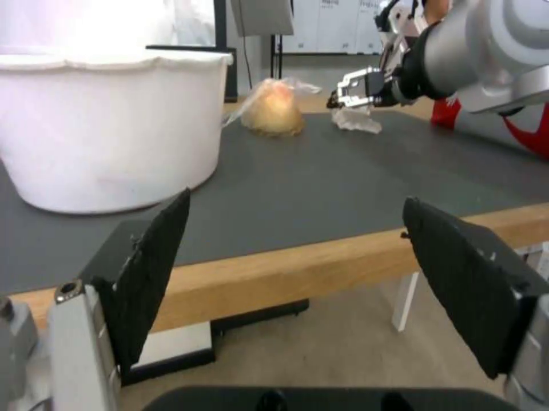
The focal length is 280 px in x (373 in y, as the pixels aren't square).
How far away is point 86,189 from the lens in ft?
0.692

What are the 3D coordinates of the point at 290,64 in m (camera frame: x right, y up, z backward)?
(0.195, 1.249, -3.223)

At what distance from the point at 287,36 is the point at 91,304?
3.121 m

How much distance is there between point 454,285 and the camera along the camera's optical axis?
96mm

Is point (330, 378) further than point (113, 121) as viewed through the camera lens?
Yes

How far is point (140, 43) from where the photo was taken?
2.282ft

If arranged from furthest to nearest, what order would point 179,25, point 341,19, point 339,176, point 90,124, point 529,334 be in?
point 341,19 → point 179,25 → point 339,176 → point 90,124 → point 529,334

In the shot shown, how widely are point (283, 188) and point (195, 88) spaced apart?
10.9 centimetres

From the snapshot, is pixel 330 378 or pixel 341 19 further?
pixel 341 19

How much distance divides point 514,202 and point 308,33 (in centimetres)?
300.5

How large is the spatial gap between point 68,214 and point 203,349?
3.278ft

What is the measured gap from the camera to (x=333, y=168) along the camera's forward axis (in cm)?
33.3

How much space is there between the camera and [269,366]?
3.679 ft

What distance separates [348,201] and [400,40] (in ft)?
0.732

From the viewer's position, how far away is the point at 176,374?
1.090 metres

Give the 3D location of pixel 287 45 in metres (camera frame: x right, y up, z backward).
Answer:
(0.140, 1.274, -2.902)

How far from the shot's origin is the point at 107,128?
0.195m

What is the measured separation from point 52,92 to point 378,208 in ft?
0.853

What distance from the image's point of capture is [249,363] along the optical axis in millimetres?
1128

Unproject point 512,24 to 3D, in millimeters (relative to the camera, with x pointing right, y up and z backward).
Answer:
(190, 109, -219)

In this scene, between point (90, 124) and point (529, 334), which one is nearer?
point (529, 334)

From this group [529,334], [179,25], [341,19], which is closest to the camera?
[529,334]

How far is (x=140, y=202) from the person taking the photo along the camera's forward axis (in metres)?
0.231
